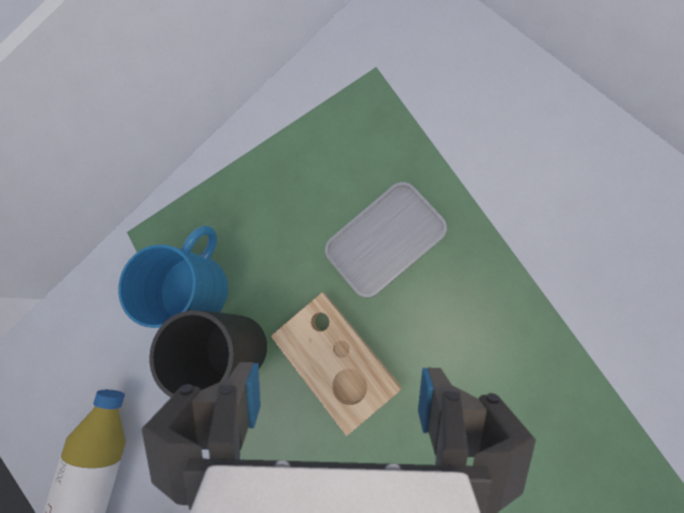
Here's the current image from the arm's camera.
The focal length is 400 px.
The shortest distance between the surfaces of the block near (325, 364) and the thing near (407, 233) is 0.029 metres.
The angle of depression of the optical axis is 78°.
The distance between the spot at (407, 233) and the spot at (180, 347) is 0.284 metres.
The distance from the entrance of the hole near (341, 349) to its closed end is 0.007 metres.
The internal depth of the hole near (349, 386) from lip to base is 0.020 metres.
